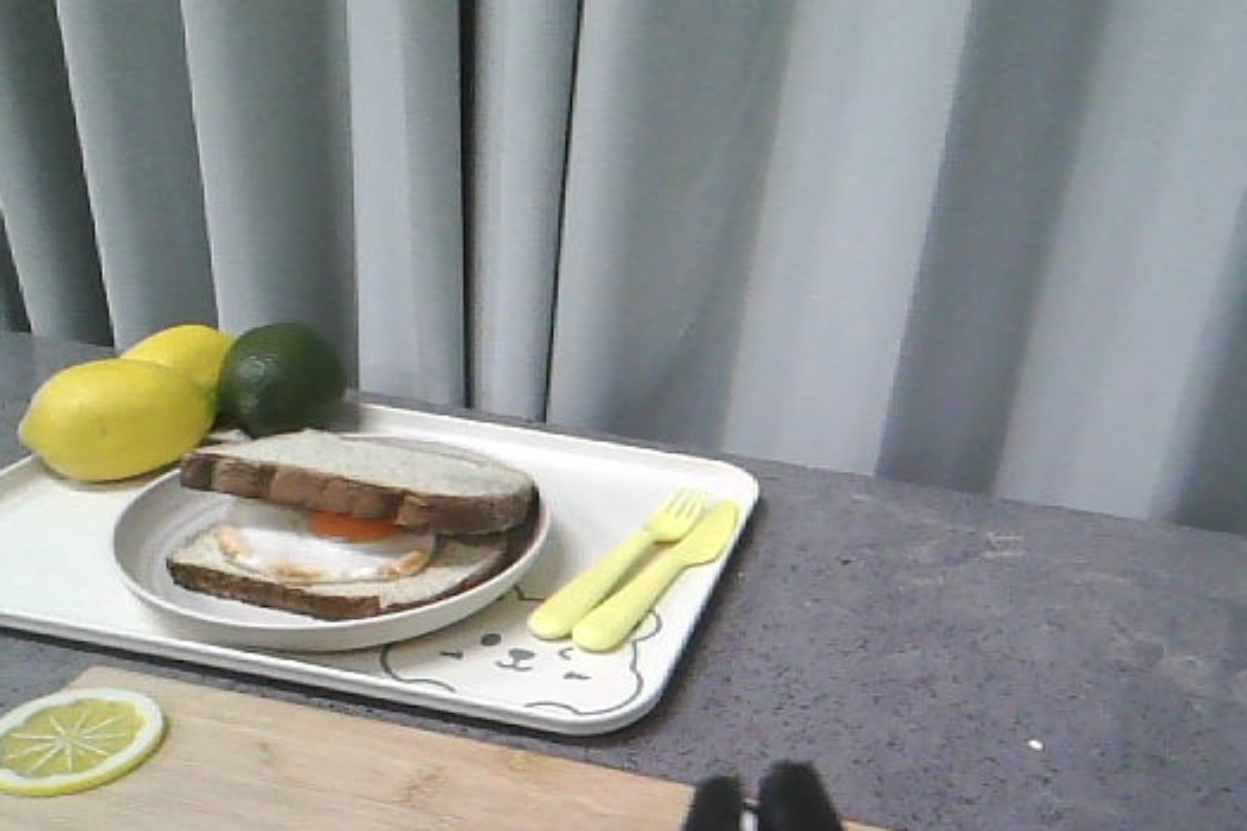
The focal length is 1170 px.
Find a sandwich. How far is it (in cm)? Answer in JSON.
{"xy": [338, 525], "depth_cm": 54.8}
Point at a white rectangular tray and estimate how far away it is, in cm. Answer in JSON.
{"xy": [480, 668], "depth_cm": 51.0}
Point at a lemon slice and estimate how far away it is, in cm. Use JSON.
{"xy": [65, 744], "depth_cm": 41.8}
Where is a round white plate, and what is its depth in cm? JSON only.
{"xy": [160, 521], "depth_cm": 56.9}
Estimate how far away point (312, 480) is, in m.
0.529
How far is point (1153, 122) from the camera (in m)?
0.643
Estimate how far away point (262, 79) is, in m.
0.725
